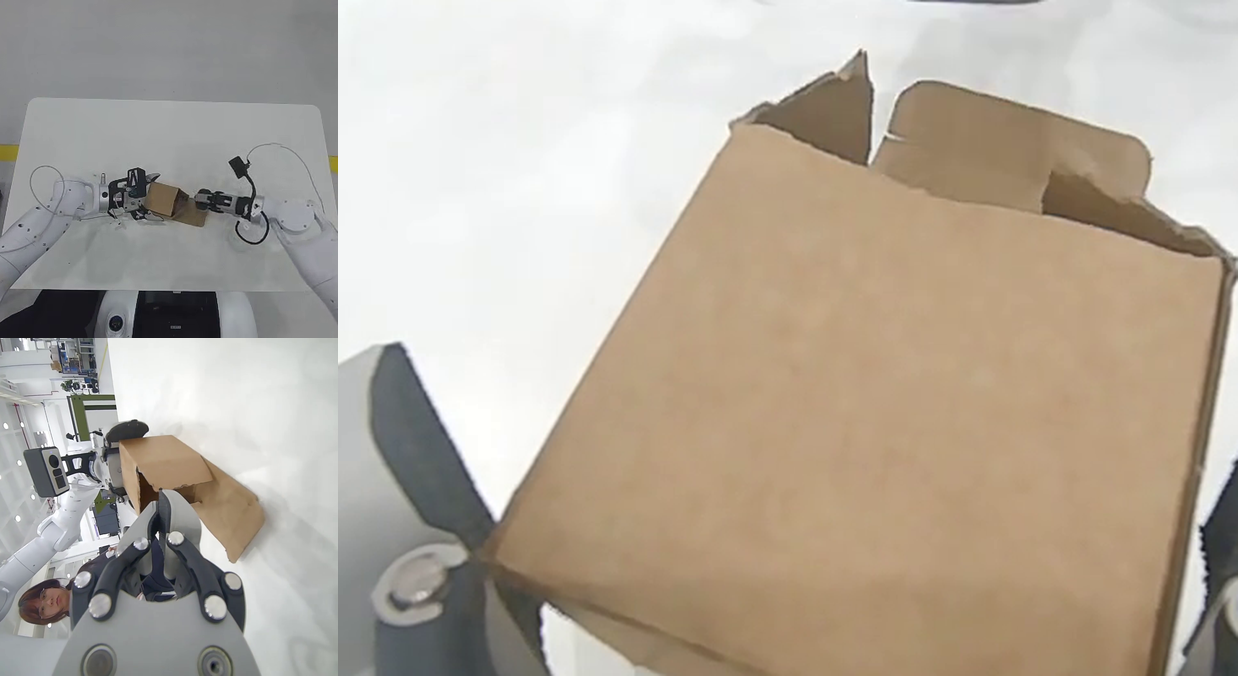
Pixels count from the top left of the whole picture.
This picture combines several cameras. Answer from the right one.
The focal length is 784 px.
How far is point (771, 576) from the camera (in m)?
0.089
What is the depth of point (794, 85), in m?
0.248
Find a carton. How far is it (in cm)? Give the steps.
Pixel: (874, 445)
Edges: (629, 303), (1193, 523)
Size in pixels = √((1193 − 629)² + (523 − 303)²) = 605 px
Real size ≈ 8.0 cm
Depth = focal length × real size ÷ size in pixels = 784 × 8.0 ÷ 605 = 10.4 cm
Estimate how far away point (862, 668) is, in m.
0.084
